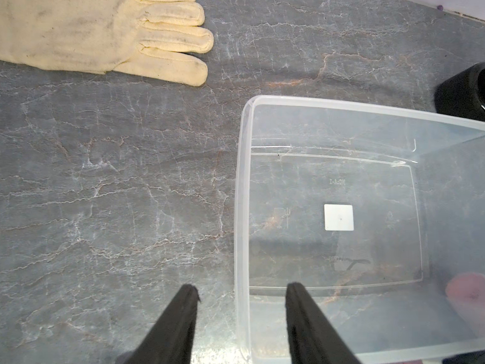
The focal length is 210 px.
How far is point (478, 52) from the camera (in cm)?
37.1
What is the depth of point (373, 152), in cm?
29.7
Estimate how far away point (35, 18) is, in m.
0.235
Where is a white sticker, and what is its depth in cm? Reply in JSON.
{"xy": [338, 217], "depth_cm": 27.2}
